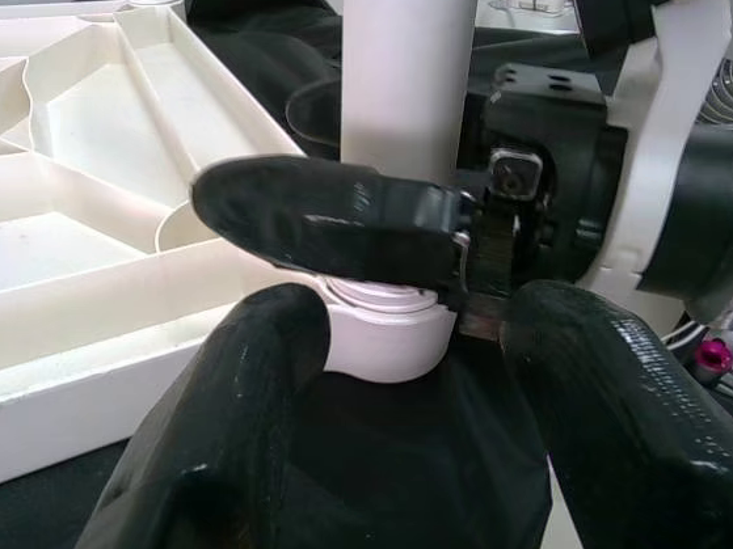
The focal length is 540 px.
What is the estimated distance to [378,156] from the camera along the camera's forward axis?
14.1cm

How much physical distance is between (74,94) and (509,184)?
311 mm

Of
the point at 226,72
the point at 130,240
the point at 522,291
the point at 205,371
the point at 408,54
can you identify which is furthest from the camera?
the point at 226,72

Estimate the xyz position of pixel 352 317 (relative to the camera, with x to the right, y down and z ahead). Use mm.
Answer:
(-5, 14, 172)

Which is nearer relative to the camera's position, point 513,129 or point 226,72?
point 513,129

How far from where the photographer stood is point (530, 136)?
0.12 meters

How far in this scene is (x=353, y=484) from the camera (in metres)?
0.17

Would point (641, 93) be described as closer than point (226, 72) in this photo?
Yes

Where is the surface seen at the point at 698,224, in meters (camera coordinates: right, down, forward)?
(0.073, -0.011, 0.117)

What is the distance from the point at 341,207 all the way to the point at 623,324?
5.9cm

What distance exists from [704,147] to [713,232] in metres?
0.02

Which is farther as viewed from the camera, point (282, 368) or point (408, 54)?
point (408, 54)

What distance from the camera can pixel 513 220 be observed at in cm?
12.1

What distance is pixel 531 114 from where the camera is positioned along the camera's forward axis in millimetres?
117

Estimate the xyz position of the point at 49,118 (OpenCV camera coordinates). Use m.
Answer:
(-0.181, -0.089, 0.304)

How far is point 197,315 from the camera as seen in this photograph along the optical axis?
18.5 centimetres

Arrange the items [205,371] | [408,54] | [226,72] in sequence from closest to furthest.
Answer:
[205,371] → [408,54] → [226,72]

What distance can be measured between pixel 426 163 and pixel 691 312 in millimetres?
77

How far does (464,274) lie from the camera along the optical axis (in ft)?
0.42

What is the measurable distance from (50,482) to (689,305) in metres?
0.18

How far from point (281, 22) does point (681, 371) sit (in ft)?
1.71

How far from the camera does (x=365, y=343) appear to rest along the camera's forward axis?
18.1 cm

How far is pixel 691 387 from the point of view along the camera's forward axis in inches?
2.46
